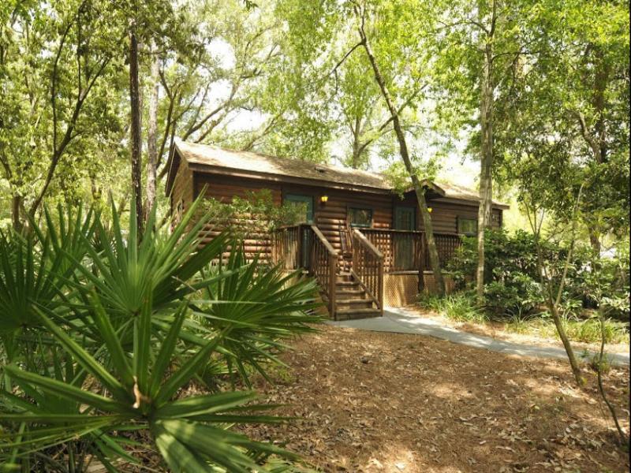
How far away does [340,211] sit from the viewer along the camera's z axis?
13125 mm

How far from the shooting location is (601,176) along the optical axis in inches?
139

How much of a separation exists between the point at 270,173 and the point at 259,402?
25.6 feet

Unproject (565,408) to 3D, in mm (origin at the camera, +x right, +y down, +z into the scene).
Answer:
(2779, 1912, 3879)

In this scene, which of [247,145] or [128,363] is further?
[247,145]

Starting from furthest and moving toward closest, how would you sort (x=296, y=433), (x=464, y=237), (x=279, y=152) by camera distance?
(x=279, y=152) > (x=464, y=237) > (x=296, y=433)

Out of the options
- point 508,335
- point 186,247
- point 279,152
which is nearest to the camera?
point 186,247

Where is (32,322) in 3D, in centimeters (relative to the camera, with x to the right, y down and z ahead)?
(-157, 48, 194)

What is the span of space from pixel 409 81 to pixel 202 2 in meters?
14.7

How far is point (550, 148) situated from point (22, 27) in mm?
16608

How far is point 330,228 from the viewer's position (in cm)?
1288

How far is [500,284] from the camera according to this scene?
847 cm

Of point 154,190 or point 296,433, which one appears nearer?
point 296,433

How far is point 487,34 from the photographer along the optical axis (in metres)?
8.28

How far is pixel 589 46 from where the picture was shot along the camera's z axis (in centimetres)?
834

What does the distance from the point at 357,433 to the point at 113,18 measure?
9.77 metres

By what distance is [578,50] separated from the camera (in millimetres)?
8109

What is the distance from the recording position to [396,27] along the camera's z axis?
31.9ft

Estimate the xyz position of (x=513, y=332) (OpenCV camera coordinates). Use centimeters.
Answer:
(424, 205, 750)

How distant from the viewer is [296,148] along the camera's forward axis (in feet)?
48.8

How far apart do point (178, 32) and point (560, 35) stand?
8.52m

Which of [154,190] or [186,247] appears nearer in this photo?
[186,247]

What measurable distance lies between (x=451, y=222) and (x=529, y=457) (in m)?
14.5
